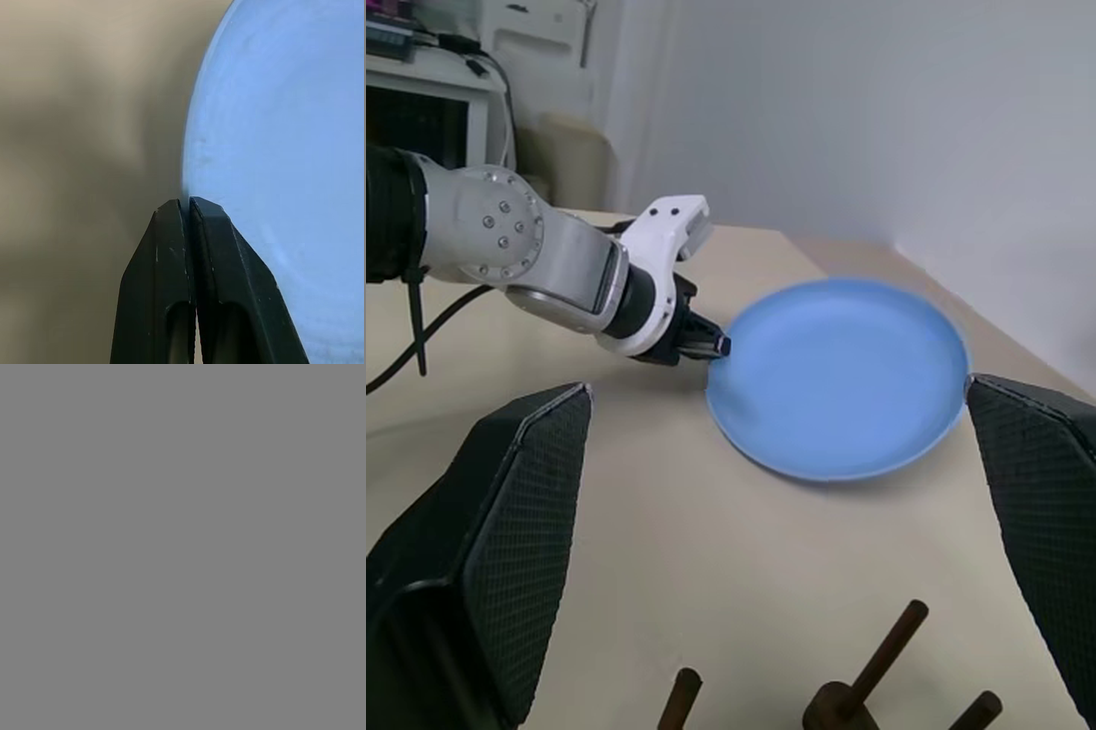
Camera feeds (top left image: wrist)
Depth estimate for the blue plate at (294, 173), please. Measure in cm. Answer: The depth is 12.6 cm.
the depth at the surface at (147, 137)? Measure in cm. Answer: I'd say 12.7 cm.
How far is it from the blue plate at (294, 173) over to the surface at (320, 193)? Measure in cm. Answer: Approximately 1.5 cm.
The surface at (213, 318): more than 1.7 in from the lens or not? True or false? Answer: true
